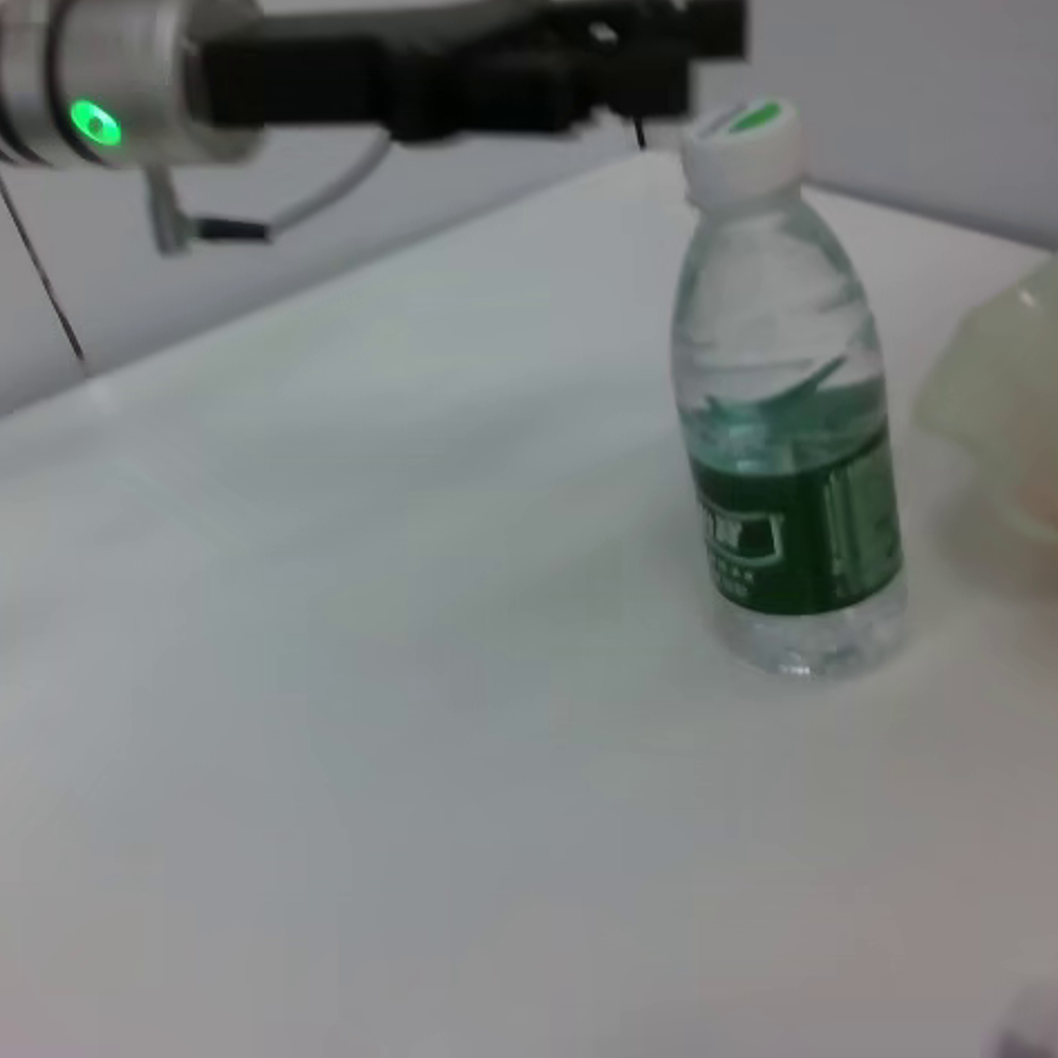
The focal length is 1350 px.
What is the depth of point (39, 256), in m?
0.824
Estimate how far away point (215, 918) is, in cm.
42.0
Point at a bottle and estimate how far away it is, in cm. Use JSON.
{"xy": [788, 412], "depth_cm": 38.9}
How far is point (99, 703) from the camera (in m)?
0.538
